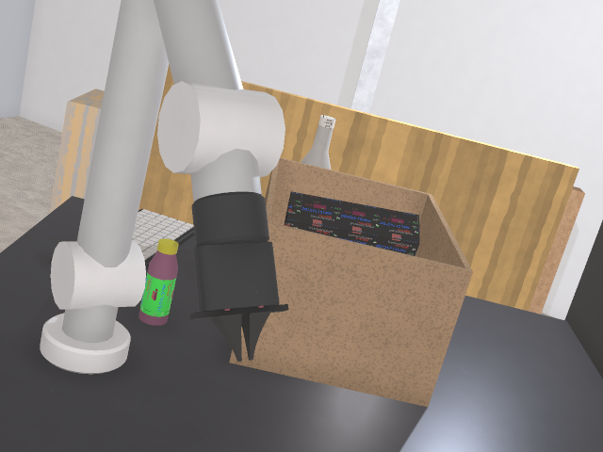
What is the direct line distance between the bottle near column 159, row 283 and the spot at pixel column 119, row 32? (in millimeters) Answer: 409 mm
Which has the lower depth value, the spot at pixel column 119, row 32 or the bottle near column 159, row 283? Answer: The spot at pixel column 119, row 32
the spot at pixel column 542, row 60 further than 7000 mm from cam
True or false? Answer: False
Need the farther of the spot at pixel column 390, row 331 and the spot at pixel column 200, row 202 from the camera. Answer: The spot at pixel column 390, row 331
